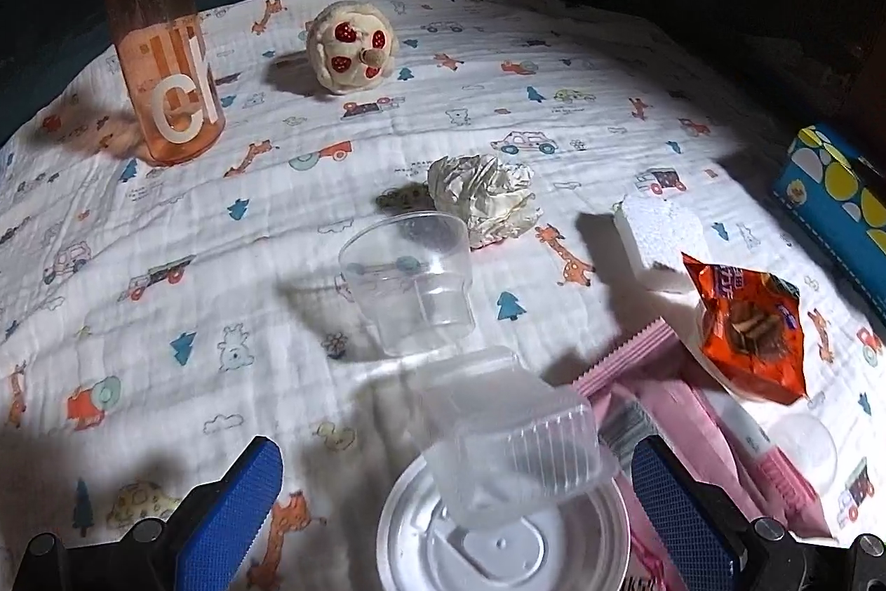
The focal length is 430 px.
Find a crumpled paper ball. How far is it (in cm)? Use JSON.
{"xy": [482, 193], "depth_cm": 21.8}
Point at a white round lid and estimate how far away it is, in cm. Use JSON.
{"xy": [504, 565], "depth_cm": 14.7}
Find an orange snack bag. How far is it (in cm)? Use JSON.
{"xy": [753, 333], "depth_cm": 17.0}
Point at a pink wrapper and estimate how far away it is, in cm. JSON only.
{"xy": [686, 446], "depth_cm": 14.6}
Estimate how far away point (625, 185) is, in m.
0.306
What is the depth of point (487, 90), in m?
0.369
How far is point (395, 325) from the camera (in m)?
0.198
